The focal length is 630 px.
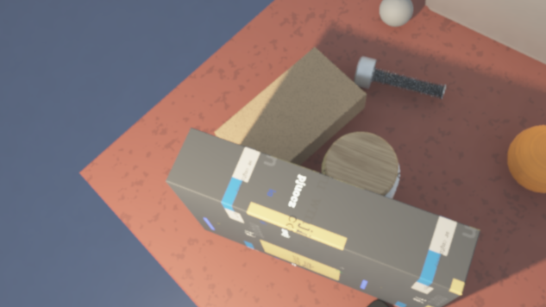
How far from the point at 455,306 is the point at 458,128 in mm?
212

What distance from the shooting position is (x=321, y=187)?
0.551 meters

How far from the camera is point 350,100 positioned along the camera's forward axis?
75.0 cm

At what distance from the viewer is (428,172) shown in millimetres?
758

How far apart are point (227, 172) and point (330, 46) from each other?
1.074 feet

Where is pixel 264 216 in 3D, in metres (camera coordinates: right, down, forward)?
(-0.008, 0.055, 0.546)

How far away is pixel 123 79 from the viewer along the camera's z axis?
1763 mm

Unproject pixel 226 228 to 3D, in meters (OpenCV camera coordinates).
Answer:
(-0.051, 0.082, 0.681)

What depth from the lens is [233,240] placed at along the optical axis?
739mm

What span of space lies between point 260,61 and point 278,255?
0.263 metres

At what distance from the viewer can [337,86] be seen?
0.757 meters

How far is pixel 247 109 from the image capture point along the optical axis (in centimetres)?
75.6

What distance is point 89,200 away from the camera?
5.412 feet

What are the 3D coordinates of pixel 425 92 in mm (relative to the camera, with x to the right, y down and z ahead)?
(188, -75, 773)

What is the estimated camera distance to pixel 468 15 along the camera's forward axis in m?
0.778
